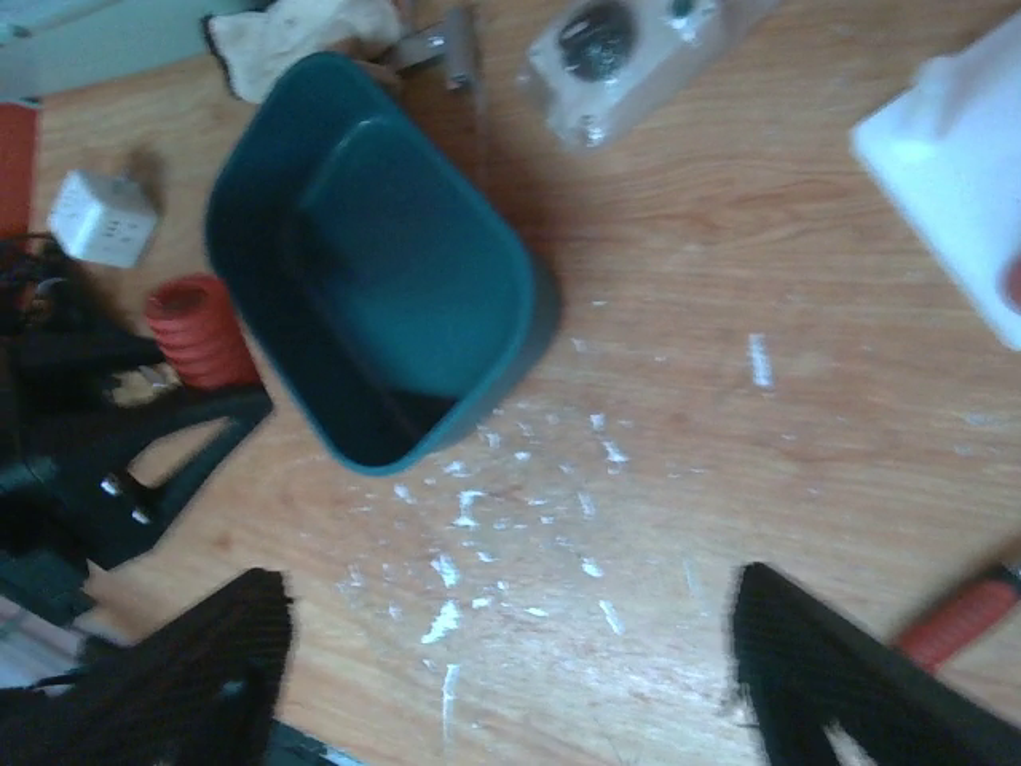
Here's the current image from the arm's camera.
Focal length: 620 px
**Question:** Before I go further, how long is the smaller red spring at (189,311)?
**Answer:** 43 millimeters, roughly.

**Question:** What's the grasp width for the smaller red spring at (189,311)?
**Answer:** Around 27 millimeters, I'd say.

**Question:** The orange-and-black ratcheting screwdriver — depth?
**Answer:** That's 246 millimeters.

